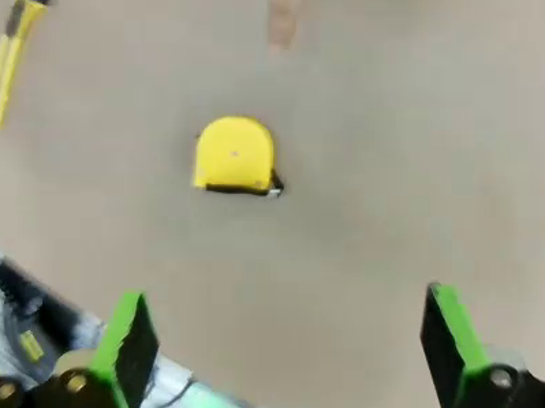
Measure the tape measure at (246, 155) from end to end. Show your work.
Real size ~ 6.0 cm
Opposite edges: (196, 150), (275, 158)
Size in the image = sqrt((275 - 196)**2 + (158 - 150)**2) = 79 px
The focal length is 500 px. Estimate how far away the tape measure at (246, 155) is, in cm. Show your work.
Depth = focal length * real size / size in the image = 500 * 6.0 / 79 = 38.0 cm
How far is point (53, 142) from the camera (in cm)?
40.6
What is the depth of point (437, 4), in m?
0.366
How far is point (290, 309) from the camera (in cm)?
40.3
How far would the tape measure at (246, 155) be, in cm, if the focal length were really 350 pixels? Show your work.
Depth = focal length * real size / size in the image = 350 * 6.0 / 79 = 26.6 cm
